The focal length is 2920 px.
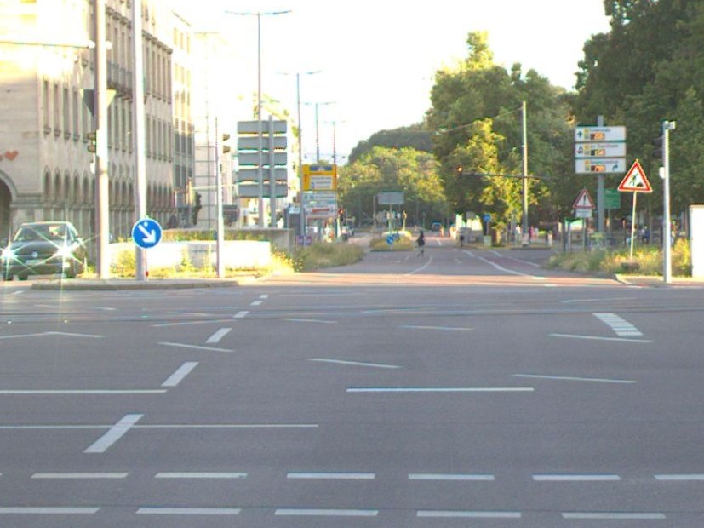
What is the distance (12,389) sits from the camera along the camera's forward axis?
2334cm

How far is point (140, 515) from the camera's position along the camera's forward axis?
1456 cm

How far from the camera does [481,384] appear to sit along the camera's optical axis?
23657 mm

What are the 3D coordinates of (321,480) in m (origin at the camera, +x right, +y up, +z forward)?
(-0.17, -1.20, 16.24)

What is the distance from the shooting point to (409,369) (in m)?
25.4

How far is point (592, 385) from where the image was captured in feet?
76.7

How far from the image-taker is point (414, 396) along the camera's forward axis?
878 inches

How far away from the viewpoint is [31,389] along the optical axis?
23332 millimetres

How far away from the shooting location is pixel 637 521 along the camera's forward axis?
14398 millimetres

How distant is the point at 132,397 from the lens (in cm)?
2245

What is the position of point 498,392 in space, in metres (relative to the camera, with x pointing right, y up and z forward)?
(1.14, -0.99, 22.68)

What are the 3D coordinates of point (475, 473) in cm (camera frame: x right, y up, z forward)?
(70, -119, 1668)
